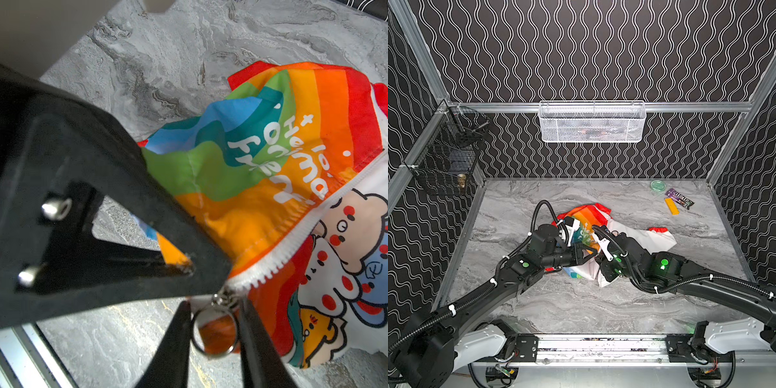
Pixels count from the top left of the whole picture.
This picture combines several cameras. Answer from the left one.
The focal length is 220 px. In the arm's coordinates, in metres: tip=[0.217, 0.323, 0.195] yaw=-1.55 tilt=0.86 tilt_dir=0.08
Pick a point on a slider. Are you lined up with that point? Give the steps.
Slider: pixel (223, 298)
Spot straight below the gripper: (212, 312)
Gap right in the image: about 0.005 m
Gap up in the image: about 0.006 m
Image right, in the arm's axes = (cos(yaw), sin(yaw)) = (cos(-1.55), sin(-1.55)) = (0.021, -1.000)
Image up, in the arm's axes = (-sin(yaw), cos(yaw)) = (1.000, 0.021)
Move = gap right * image right + gap up * image up = 0.005 * (0.021, -1.000) + 0.006 * (1.000, 0.021) = (0.006, -0.005) m
Goal = tip + move = (0.217, 0.323) + (0.006, -0.005) = (0.223, 0.318) m
Length of the move = sqrt(0.006^2 + (-0.005)^2) = 0.008 m
Lined up (within 0.02 m)? 0.008 < 0.02, so yes
